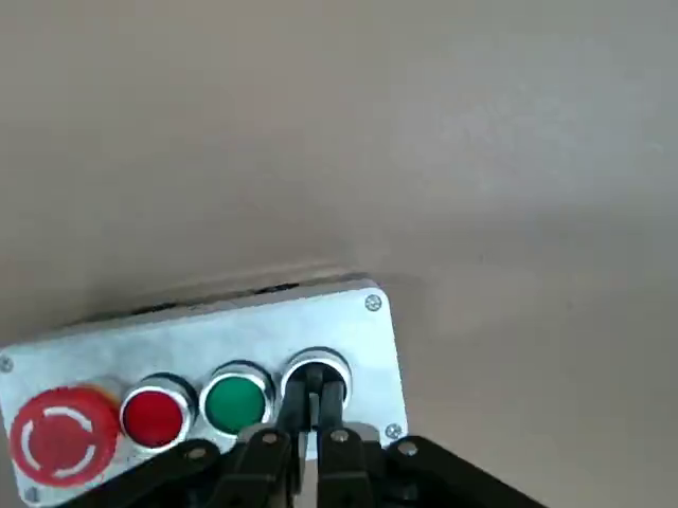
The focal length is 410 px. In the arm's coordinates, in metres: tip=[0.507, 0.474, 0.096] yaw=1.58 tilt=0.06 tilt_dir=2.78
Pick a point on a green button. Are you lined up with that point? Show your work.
Green button: at (234, 402)
Where the gripper would land: (323, 341)
Offset right in the image: about -0.033 m
Offset up in the image: about -0.004 m
Image right, in the arm's axes = (cos(yaw), sin(yaw)) = (cos(1.58), sin(1.58)) = (-0.009, 1.000)
Image up, in the arm's axes = (-sin(yaw), cos(yaw)) = (-1.000, -0.009)
Move = offset right * image right + offset up * image up = -0.033 * (-0.009, 1.000) + (-0.004) * (-1.000, -0.009) = (0.004, -0.033) m
Target = tip + move = (0.507, 0.474) + (0.004, -0.033) = (0.511, 0.441) m
Length of the move = sqrt(0.004^2 + (-0.033)^2) = 0.033 m
Lined up (within 0.02 m)? 0.033 >= 0.02, so no
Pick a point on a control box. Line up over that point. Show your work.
Control box: at (100, 396)
Where the gripper would land: (323, 341)
Offset right in the image: about -0.085 m
Offset up in the image: about 0.000 m
Image right, in the arm's axes = (cos(yaw), sin(yaw)) = (cos(1.58), sin(1.58)) = (-0.009, 1.000)
Image up, in the arm's axes = (-sin(yaw), cos(yaw)) = (-1.000, -0.009)
Move = offset right * image right + offset up * image up = -0.085 * (-0.009, 1.000) + 0.000 * (-1.000, -0.009) = (0.001, -0.085) m
Target = tip + move = (0.507, 0.474) + (0.001, -0.085) = (0.508, 0.389) m
Length of the move = sqrt(0.001^2 + (-0.085)^2) = 0.085 m
Lined up before the move (within 0.02 m)? 0.085 >= 0.02, so no
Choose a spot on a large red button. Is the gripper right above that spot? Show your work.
Large red button: at (65, 431)
Where the gripper would land: (323, 341)
Offset right in the image: about -0.094 m
Offset up in the image: about -0.010 m
Image right, in the arm's axes = (cos(yaw), sin(yaw)) = (cos(1.58), sin(1.58)) = (-0.009, 1.000)
Image up, in the arm's axes = (-sin(yaw), cos(yaw)) = (-1.000, -0.009)
Move = offset right * image right + offset up * image up = -0.094 * (-0.009, 1.000) + (-0.010) * (-1.000, -0.009) = (0.011, -0.094) m
Target = tip + move = (0.507, 0.474) + (0.011, -0.094) = (0.518, 0.380) m
Length of the move = sqrt(0.011^2 + (-0.094)^2) = 0.095 m
Lined up (within 0.02 m)? 0.095 >= 0.02, so no
